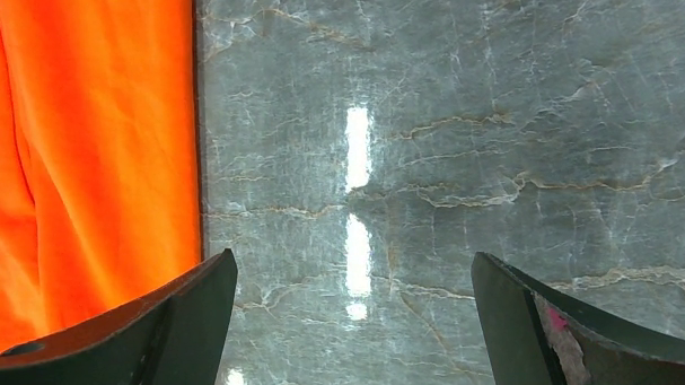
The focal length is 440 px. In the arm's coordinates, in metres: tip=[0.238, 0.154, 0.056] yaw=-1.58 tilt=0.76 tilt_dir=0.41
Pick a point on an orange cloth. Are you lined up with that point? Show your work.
Orange cloth: pixel (98, 169)
Where the gripper would land if it went straight down: (392, 232)
Error right in the picture ≈ -0.157 m
Error up in the picture ≈ 0.024 m
Picture right, in the arm's axes = (cos(yaw), sin(yaw)) = (cos(-1.58), sin(-1.58)) = (-0.009, -1.000)
Picture up, in the arm's axes = (-sin(yaw), cos(yaw)) = (1.000, -0.009)
Move = error right × picture right + error up × picture up = -0.157 × (-0.009, -1.000) + 0.024 × (1.000, -0.009) = (0.025, 0.157) m
Goal = tip + move = (0.238, 0.154) + (0.025, 0.157) = (0.263, 0.311) m
Distance to move = √(0.025² + 0.157²) = 0.159 m
Lined up (within 0.02 m)? 0.159 ≥ 0.02, so no
